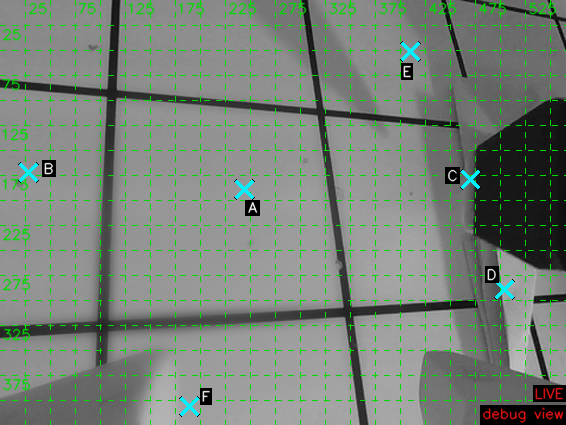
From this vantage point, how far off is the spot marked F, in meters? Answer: 0.172 metres
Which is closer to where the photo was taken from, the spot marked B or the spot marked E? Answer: The spot marked B
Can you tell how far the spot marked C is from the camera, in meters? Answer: 0.193 metres
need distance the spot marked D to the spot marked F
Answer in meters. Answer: 0.160 metres
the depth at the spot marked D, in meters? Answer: 0.232 metres
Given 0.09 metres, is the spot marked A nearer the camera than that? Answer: No
